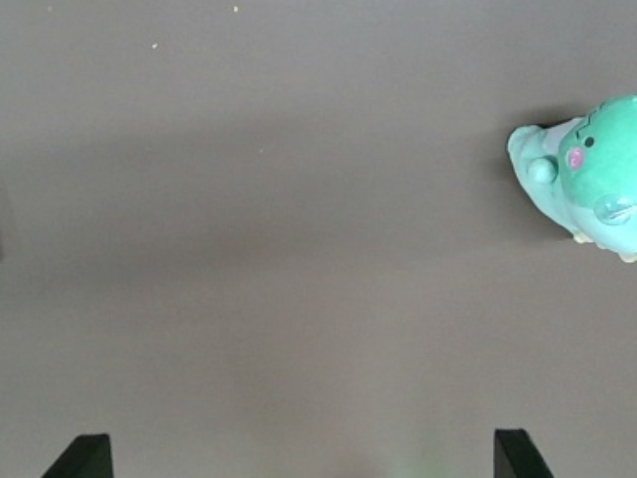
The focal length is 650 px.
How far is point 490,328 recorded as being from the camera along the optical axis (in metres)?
0.697

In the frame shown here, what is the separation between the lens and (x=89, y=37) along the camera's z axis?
598 millimetres

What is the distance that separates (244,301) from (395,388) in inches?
7.61

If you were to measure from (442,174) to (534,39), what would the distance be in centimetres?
15.6

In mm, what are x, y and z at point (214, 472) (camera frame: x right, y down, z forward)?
(-117, 265, 754)

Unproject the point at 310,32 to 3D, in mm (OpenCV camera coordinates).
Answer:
(-7, -193, 597)

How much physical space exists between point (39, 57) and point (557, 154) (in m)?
0.477

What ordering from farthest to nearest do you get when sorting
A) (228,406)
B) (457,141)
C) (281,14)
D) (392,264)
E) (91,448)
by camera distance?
(228,406)
(392,264)
(457,141)
(281,14)
(91,448)

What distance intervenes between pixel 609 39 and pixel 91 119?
0.503 metres

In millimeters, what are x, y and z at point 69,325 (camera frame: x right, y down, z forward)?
(-260, 90, 693)

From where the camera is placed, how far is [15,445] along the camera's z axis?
0.740 meters

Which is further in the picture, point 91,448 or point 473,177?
point 473,177

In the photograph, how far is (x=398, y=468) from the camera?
755 millimetres

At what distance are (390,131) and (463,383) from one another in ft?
0.970

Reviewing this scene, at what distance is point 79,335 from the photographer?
2.285 feet

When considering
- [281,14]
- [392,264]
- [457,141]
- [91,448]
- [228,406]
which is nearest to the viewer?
[91,448]

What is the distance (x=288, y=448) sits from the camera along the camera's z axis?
29.32 inches

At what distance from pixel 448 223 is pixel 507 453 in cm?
52.9

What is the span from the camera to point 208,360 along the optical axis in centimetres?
70.7

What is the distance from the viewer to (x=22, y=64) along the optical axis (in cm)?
60.6

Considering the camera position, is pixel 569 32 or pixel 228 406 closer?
pixel 569 32

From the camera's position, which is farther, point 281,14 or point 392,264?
point 392,264

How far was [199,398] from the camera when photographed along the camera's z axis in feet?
2.370
